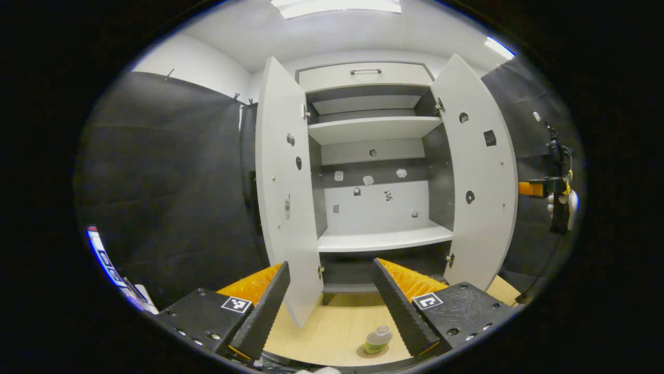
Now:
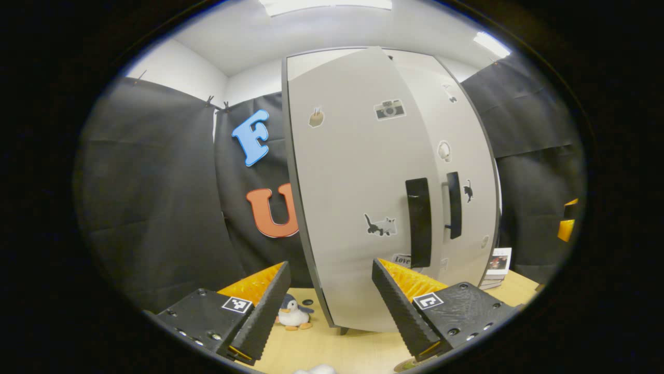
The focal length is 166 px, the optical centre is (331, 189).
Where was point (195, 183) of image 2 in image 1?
[222, 168]
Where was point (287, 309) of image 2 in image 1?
hidden
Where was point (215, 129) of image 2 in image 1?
[241, 123]
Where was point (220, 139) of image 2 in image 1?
[244, 132]
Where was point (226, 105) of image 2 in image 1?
[251, 101]
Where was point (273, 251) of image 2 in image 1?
hidden
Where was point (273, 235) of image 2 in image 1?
hidden
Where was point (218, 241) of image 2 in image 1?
[237, 218]
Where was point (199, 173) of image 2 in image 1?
[226, 160]
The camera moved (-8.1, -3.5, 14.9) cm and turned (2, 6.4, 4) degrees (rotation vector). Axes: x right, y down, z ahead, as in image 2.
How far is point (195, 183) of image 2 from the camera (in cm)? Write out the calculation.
In image 1: (222, 168)
Lens distortion: too large to triangulate
Depth ≈ 66.7 cm
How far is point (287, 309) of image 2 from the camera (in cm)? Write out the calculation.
In image 1: hidden, so can't triangulate
Depth ≈ 45.4 cm
